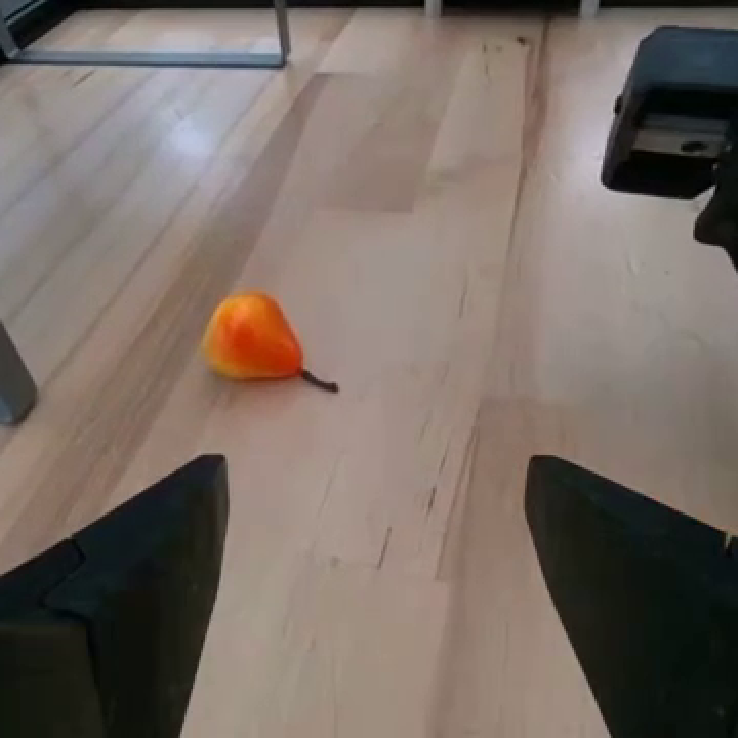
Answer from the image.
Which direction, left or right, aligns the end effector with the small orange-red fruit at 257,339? left
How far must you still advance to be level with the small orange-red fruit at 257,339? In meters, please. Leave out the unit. 0.126
